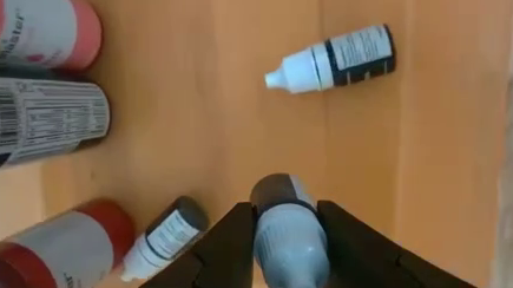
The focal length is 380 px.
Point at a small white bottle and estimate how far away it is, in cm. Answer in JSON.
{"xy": [349, 58], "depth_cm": 13.8}
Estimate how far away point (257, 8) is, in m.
0.160
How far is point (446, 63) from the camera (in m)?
0.151
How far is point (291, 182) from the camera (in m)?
0.109
